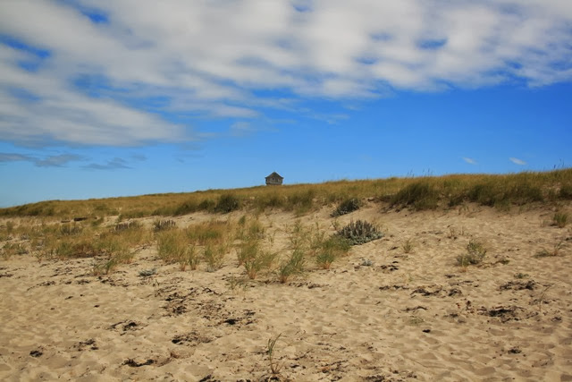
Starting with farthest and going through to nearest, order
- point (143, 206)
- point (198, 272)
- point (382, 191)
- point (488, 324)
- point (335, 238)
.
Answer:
point (143, 206) > point (382, 191) > point (335, 238) > point (198, 272) > point (488, 324)

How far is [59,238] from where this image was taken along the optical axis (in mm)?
15828

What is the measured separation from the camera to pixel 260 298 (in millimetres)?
7562

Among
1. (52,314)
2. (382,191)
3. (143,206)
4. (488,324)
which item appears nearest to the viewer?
(488,324)

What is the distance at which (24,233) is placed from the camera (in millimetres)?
18484

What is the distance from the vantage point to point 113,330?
247 inches

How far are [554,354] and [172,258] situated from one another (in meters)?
9.03

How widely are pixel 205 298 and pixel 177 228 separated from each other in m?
9.01

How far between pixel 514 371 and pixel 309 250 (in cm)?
715

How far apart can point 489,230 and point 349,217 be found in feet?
17.5

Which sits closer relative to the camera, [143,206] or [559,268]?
[559,268]

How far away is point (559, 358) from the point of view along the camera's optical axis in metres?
4.67

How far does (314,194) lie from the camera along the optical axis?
19141 mm

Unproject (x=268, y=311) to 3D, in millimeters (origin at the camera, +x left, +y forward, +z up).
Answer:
(310, 6848, -2145)

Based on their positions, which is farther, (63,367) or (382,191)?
(382,191)

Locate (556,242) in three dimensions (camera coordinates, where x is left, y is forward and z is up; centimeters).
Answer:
(-686, 977, -131)

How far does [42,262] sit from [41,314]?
5.33m

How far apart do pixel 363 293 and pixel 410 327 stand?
5.86 ft

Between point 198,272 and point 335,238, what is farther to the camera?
point 335,238

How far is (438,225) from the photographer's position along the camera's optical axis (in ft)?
42.2

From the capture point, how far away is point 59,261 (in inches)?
460

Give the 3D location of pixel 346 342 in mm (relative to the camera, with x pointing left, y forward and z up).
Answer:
(-862, 5500, -2157)

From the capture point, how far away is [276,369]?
463 cm
